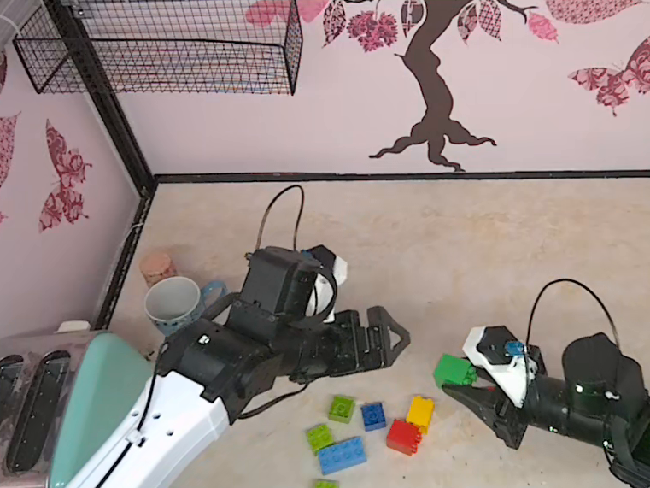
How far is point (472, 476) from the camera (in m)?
0.867
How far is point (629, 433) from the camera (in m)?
0.591
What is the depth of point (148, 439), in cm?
46.7
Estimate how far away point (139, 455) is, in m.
0.460
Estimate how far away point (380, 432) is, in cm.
89.8
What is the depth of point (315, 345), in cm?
63.6
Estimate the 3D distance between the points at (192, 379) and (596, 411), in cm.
36.9
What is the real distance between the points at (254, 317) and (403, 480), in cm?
41.5
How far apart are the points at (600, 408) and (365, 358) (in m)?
0.241
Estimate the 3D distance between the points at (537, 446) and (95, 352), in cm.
61.1
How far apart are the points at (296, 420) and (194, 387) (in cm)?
45.7
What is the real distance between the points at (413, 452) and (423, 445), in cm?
1.8
